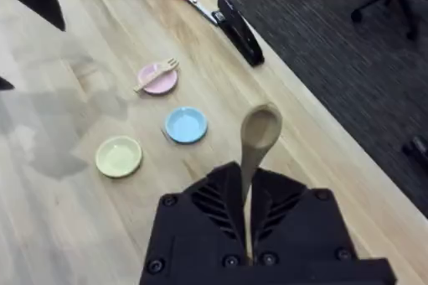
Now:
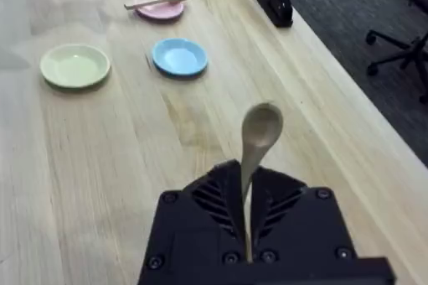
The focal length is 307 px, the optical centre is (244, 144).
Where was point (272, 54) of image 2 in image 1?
[253, 96]
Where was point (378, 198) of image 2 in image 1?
[345, 201]
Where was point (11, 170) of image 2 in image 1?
[108, 244]
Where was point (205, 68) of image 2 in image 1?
[207, 128]
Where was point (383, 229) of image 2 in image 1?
[349, 223]
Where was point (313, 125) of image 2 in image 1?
[293, 153]
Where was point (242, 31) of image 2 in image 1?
[226, 80]
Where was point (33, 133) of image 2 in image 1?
[110, 215]
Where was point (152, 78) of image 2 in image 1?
[171, 148]
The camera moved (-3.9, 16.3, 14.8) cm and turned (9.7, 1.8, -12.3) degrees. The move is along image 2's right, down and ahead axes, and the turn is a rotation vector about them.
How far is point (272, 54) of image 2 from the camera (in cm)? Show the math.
In image 1: (253, 96)
Lens distortion: small
Corrected for the turn = (253, 96) rotated by (-9.7, -1.8, 12.3) degrees = (248, 150)
Disparity in y = 150 − 54 = 96 px
Pixels from centre = 150 − 144 = 6 px
Depth = (focal length × move down − pixels from centre × move ahead) ÷ disparity = (307 × 16.3 − 6 × 14.8) ÷ 96 = (5004.1 − 88.8) ÷ 96 = 4915.3 ÷ 96 = 51.2 cm
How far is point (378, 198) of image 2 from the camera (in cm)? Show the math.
In image 1: (345, 201)
Lens distortion: small
Corrected for the turn = (345, 201) rotated by (-9.7, -1.8, 12.3) degrees = (319, 276)
Disparity in y = 276 − 198 = 78 px
Pixels from centre = 276 − 144 = 132 px
Depth = (focal length × move down − pixels from centre × move ahead) ÷ disparity = (307 × 16.3 − 132 × 14.8) ÷ 78 = (5004.1 − 1953.6) ÷ 78 = 3050.5 ÷ 78 = 39.1 cm
